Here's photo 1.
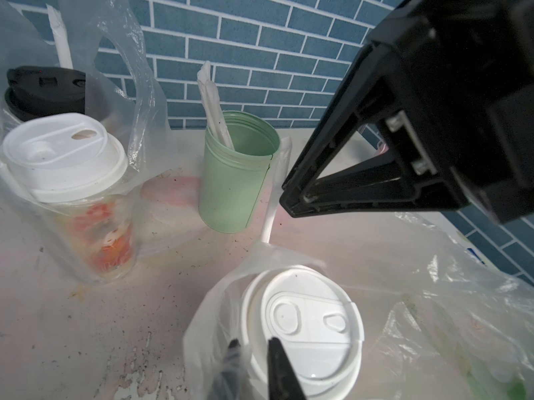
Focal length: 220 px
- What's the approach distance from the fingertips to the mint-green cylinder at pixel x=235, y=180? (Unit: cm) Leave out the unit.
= 24
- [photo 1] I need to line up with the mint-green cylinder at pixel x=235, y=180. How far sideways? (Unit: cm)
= 3 to the left
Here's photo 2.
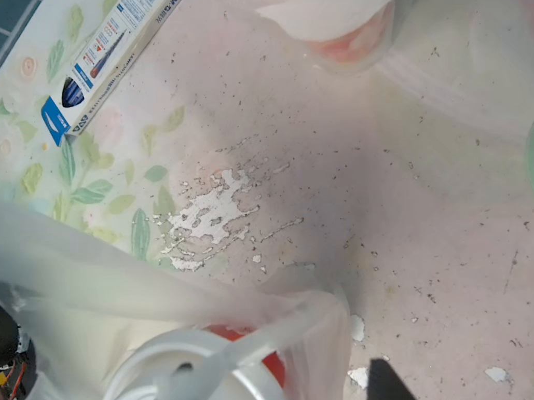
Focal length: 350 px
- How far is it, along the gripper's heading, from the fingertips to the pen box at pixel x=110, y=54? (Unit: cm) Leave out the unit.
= 31
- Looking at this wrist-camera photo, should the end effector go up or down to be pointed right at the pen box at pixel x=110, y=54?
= up
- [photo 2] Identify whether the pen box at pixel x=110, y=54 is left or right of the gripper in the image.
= left
